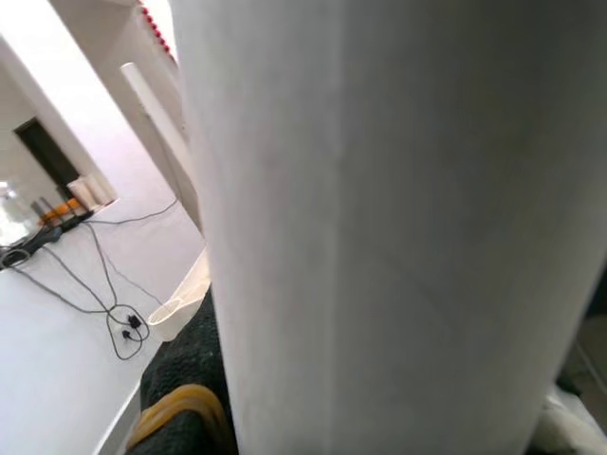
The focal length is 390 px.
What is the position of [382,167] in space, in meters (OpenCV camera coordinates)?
(0.009, -0.006, 0.042)

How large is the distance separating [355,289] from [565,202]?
0.027m

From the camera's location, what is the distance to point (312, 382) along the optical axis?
0.055 meters

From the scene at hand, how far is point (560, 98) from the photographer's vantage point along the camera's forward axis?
0.039m

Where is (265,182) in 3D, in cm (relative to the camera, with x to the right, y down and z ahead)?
(-0.5, -0.5, 4.8)

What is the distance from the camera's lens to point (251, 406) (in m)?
0.064

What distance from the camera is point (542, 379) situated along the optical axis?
0.190 ft

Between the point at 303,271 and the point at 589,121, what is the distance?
0.036 meters

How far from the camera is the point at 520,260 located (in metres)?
0.046

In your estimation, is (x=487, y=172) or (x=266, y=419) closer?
(x=487, y=172)

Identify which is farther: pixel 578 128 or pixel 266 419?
pixel 266 419

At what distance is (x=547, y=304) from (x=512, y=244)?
0.013 m

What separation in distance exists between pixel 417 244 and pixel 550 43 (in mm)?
24

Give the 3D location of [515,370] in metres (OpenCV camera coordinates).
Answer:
(0.030, 0.021, 0.054)

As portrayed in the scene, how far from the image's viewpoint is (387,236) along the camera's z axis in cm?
4.5

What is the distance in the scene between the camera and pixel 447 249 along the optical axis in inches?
1.75

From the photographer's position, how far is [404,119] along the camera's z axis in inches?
1.57

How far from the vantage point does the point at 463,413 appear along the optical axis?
2.18 inches

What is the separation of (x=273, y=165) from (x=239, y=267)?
1.7 centimetres

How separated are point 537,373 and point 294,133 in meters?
0.049
